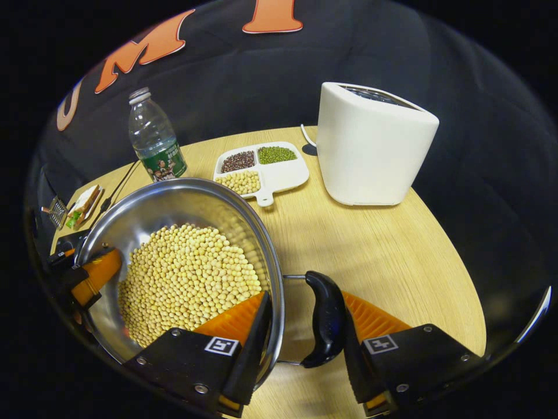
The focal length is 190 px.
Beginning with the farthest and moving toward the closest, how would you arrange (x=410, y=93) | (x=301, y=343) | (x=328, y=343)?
(x=410, y=93) → (x=301, y=343) → (x=328, y=343)

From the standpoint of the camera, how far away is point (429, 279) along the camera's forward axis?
14.8 centimetres

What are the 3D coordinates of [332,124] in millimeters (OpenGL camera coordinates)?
(64, 121, -204)

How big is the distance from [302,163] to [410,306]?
0.906 ft

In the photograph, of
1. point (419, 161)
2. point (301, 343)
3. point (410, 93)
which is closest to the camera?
point (301, 343)

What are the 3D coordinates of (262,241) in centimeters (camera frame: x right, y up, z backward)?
(-1.2, -2.5, -12.6)

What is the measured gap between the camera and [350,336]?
0.070 m

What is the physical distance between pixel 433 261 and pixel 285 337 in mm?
200

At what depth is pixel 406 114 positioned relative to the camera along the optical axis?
125mm

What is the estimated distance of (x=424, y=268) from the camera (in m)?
0.161

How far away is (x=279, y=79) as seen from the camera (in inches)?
15.57

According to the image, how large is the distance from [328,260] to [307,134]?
0.368 metres

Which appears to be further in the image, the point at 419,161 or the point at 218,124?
the point at 218,124

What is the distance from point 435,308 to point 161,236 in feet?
1.132

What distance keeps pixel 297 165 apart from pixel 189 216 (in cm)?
18.6

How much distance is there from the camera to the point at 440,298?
12.7cm

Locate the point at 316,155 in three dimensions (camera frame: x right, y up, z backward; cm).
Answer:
(7.1, 11.9, -34.3)

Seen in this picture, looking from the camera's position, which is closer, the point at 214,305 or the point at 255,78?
the point at 214,305

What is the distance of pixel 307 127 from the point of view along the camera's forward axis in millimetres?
468

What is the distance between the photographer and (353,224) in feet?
0.720

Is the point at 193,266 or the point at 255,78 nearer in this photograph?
the point at 193,266

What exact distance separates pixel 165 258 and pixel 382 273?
9.75 inches

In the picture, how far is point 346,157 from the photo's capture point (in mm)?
184
